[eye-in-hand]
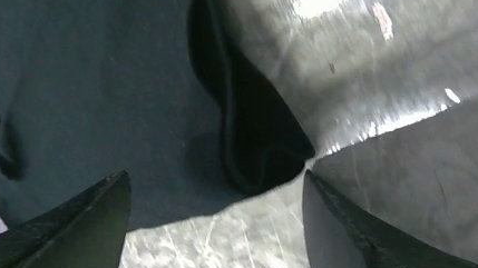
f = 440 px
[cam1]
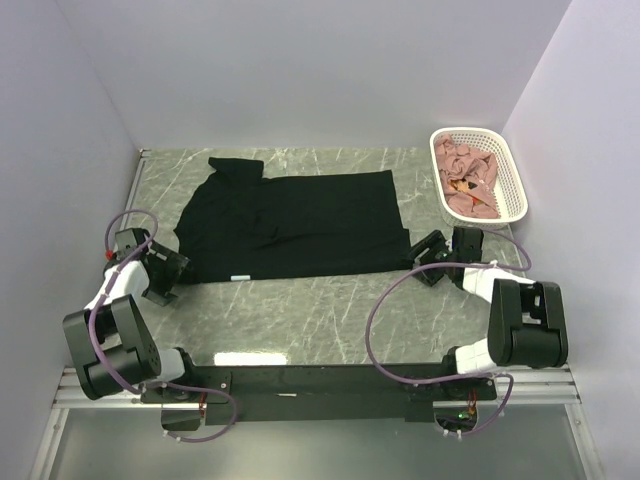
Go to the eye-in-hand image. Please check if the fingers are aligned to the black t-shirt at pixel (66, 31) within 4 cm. No
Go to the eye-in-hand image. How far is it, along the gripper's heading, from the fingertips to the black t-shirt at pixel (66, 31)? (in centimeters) 10.5 cm
